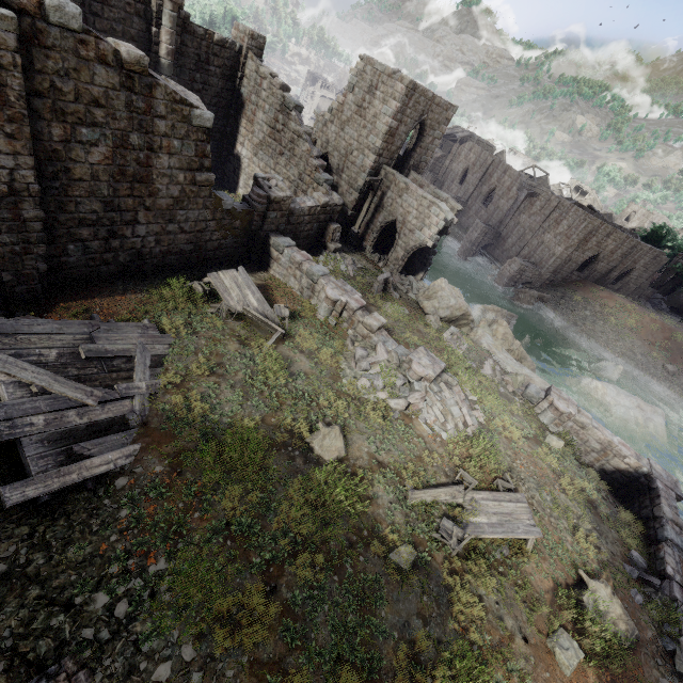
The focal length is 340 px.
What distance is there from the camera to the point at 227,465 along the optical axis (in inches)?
328

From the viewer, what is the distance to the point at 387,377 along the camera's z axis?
39.6ft

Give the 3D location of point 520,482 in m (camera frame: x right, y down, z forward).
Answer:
(6.01, 4.76, 11.48)

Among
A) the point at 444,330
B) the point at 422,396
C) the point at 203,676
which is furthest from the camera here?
the point at 444,330

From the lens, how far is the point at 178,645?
568cm

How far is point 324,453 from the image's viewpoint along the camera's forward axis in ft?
31.3

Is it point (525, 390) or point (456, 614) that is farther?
point (525, 390)

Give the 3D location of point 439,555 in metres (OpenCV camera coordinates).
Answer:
(2.43, 5.32, 8.49)

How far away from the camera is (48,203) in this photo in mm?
9164

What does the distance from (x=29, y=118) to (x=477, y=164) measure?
57.0 metres

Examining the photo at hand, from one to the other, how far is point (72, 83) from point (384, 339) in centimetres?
1174

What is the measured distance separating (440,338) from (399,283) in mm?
6149

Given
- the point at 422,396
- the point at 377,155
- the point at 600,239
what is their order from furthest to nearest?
the point at 600,239 → the point at 377,155 → the point at 422,396

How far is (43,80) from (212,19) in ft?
197

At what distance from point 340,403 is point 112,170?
9.64 m

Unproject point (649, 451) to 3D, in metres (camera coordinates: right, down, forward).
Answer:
(21.81, 7.82, 24.19)

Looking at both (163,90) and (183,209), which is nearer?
(163,90)

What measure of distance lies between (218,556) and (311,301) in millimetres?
10699

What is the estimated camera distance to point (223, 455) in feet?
26.2

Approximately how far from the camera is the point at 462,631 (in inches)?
290

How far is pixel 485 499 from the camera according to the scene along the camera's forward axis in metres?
10.1

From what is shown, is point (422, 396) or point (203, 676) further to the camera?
point (422, 396)

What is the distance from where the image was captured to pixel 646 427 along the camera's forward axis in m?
24.6
